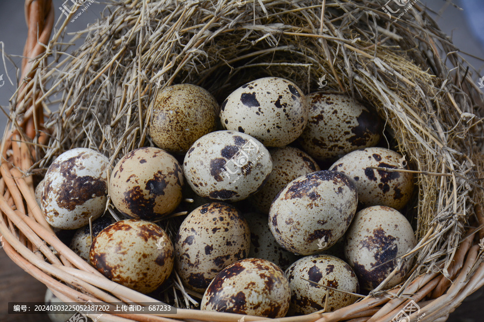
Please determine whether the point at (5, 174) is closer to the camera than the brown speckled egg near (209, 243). No.
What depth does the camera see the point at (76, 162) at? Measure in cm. Around 18.1 centimeters.
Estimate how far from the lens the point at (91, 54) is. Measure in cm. Roughly 20.6 centimeters.
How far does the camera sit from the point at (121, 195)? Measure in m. Its depth is about 0.170 meters.
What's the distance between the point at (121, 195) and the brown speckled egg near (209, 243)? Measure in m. My estimate is 0.035 meters.
